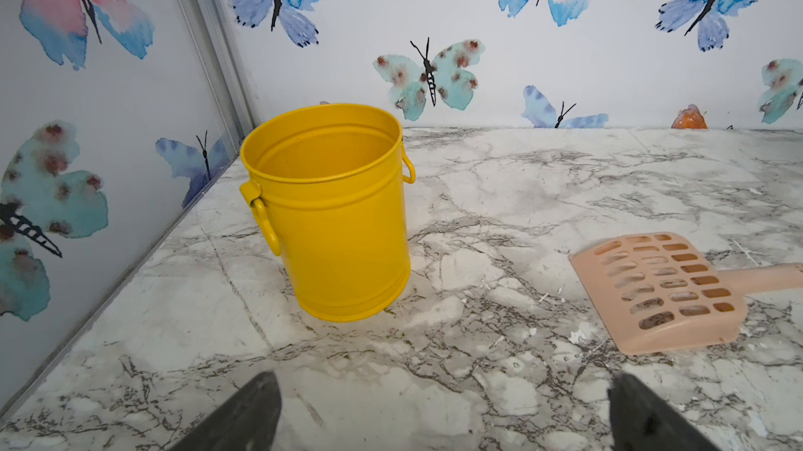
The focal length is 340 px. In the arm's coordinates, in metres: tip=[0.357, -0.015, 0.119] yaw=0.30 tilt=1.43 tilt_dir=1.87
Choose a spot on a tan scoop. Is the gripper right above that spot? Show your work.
Tan scoop: pixel (669, 303)
Going straight down, the gripper lands: below the picture
Error right in the picture ~ 0.156 m
Error up in the picture ~ 0.099 m
Picture right, in the arm's axes = (cos(yaw), sin(yaw)) = (cos(0.30), sin(0.30)) = (0.955, 0.296)
Picture up, in the arm's axes = (-sin(yaw), cos(yaw)) = (-0.296, 0.955)
Move = error right * picture right + error up * picture up = 0.156 * (0.955, 0.296) + 0.099 * (-0.296, 0.955) = (0.120, 0.141) m
Goal = tip + move = (0.357, -0.015) + (0.120, 0.141) = (0.477, 0.126) m
Length of the move = sqrt(0.120**2 + 0.141**2) = 0.185 m
Lined up (within 0.02 m)? 0.185 >= 0.02, so no
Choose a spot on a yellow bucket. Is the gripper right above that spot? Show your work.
Yellow bucket: pixel (322, 192)
Going straight down, the gripper lands: below the picture
Error right in the picture ~ -0.063 m
Error up in the picture ~ 0.098 m
Picture right, in the arm's axes = (cos(yaw), sin(yaw)) = (cos(0.30), sin(0.30)) = (0.955, 0.296)
Picture up, in the arm's axes = (-sin(yaw), cos(yaw)) = (-0.296, 0.955)
Move = error right * picture right + error up * picture up = -0.063 * (0.955, 0.296) + 0.098 * (-0.296, 0.955) = (-0.089, 0.075) m
Goal = tip + move = (0.357, -0.015) + (-0.089, 0.075) = (0.268, 0.060) m
Length of the move = sqrt((-0.089)**2 + 0.075**2) = 0.116 m
Lined up (within 0.02 m)? 0.116 >= 0.02, so no
